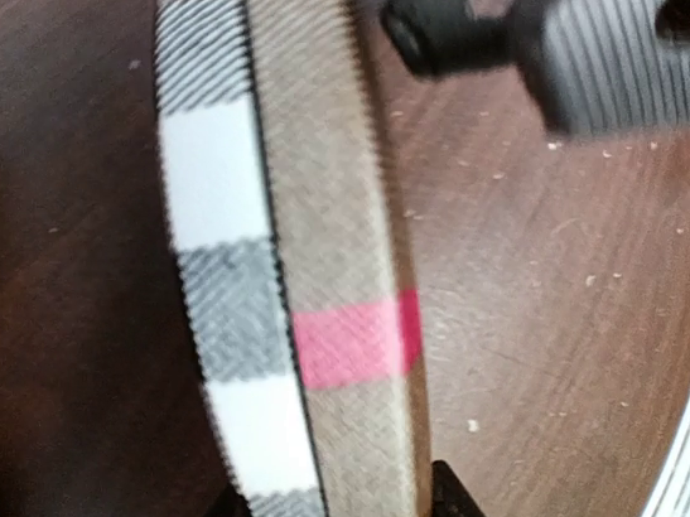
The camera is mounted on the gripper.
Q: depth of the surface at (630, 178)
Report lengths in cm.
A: 19.1 cm
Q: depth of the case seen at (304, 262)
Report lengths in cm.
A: 4.6 cm
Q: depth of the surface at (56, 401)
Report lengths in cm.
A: 9.1 cm
